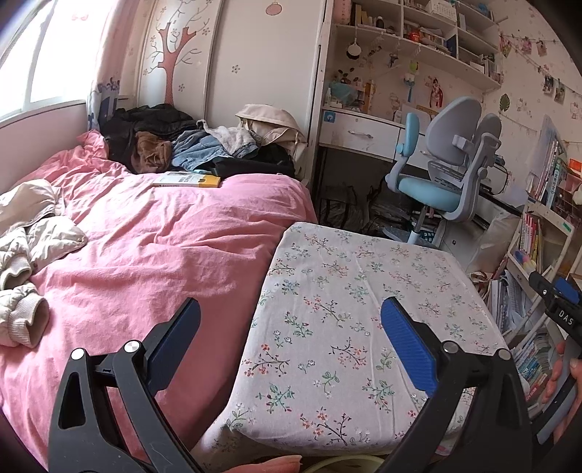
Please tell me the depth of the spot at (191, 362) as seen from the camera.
23 cm
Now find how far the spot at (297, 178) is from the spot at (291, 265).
74 cm
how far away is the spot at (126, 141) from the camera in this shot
82 cm
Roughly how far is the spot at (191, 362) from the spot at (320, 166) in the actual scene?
123 cm
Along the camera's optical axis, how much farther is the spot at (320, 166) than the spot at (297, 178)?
18 cm
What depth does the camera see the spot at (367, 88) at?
124 cm
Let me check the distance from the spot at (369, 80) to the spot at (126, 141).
157 cm
